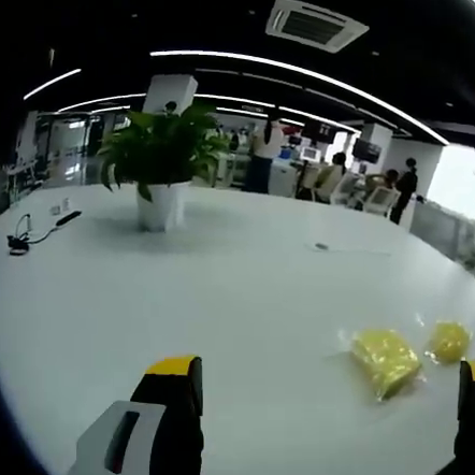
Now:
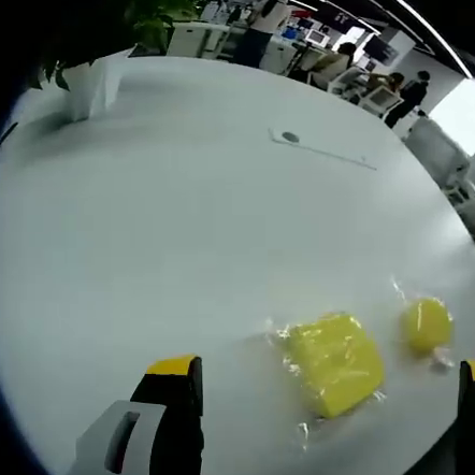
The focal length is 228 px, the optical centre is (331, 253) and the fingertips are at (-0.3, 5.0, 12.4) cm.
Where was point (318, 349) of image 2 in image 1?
[373, 346]
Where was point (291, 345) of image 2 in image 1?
[358, 344]
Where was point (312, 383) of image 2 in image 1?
[373, 365]
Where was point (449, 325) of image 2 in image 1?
[470, 339]
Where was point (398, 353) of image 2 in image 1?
[432, 360]
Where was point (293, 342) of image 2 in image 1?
[359, 342]
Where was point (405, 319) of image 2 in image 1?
[432, 341]
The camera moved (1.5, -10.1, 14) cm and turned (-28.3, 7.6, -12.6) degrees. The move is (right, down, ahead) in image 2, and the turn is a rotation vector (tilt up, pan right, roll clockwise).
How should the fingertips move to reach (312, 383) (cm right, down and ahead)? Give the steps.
In image 1: (373, 365)
Lens distortion: large, but it mostly cancels out here
Corrected for the turn = (373, 365) rotated by (28.3, -7.6, 12.6) degrees = (328, 247)
Shift in y = 247 - 383 = -136 px
Pixels from centre = 247 - 253 = -6 px
Depth = (focal length · move down - pixels from centre · move ahead) / shift = (228 · (-10.1) - (-6) · 14) / (-136) = (-2302.8 - (-84)) / (-136) = -2218.8 / (-136) = 16.3 cm
Right of the camera ≈ -1.6 cm
Down from the camera ≈ 10.5 cm
Offset = (right, down, depth) - fingertips = (-1.6, 10.5, 16.3) - (-0.3, 5.0, 12.4) = (-1.3, 5.5, 3.9) cm
Would closing now pinch that exact spot? no
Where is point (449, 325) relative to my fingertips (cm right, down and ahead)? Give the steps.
In image 1: (470, 339)
Lens distortion: too large to triangulate
Depth ≈ 30.1 cm
Right of the camera ≈ 18.0 cm
Down from the camera ≈ 10.9 cm
Offset = (right, down, depth) - fingertips = (18.0, 10.9, 30.1) - (-0.3, 5.0, 12.4) = (18.3, 5.9, 17.7) cm
Would closing now pinch that exact spot? no
